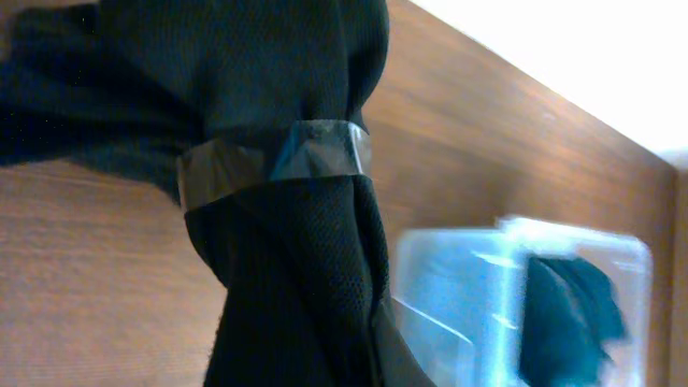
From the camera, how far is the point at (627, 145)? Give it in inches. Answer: 29.3 inches.
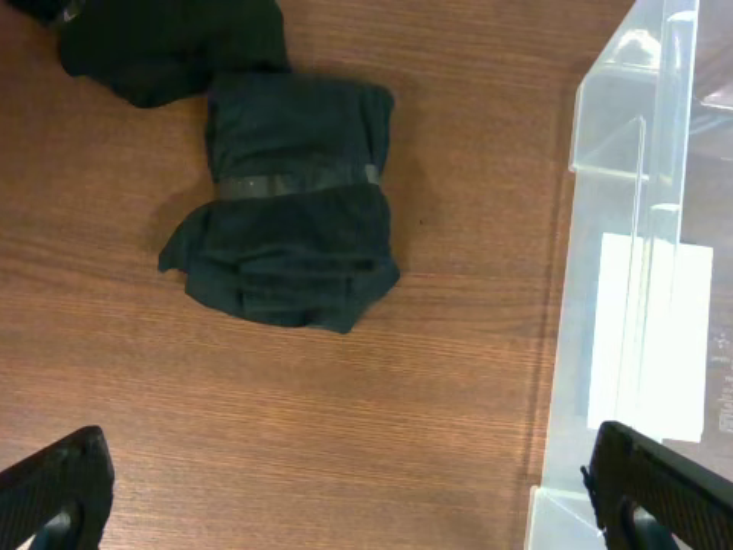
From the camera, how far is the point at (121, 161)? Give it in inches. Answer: 13.1 inches.
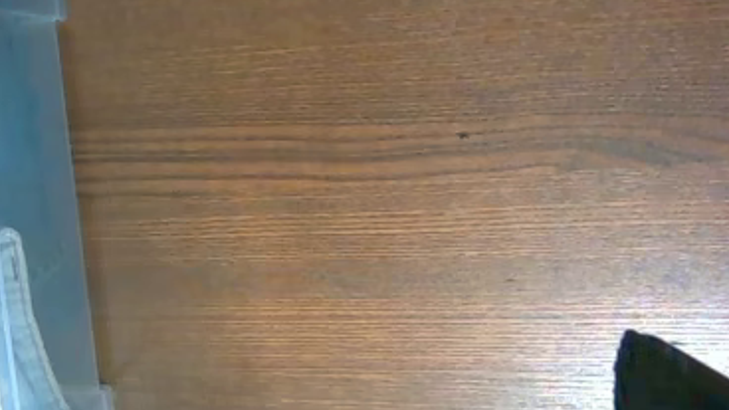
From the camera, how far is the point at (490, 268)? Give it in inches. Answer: 13.5 inches.
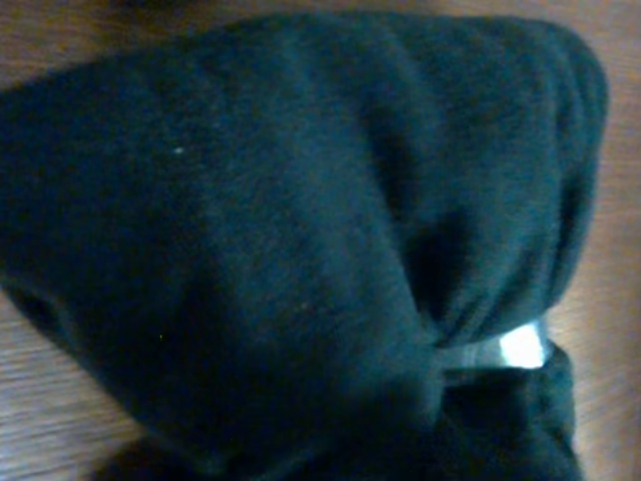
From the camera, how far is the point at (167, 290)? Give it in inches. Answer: 2.5 inches.
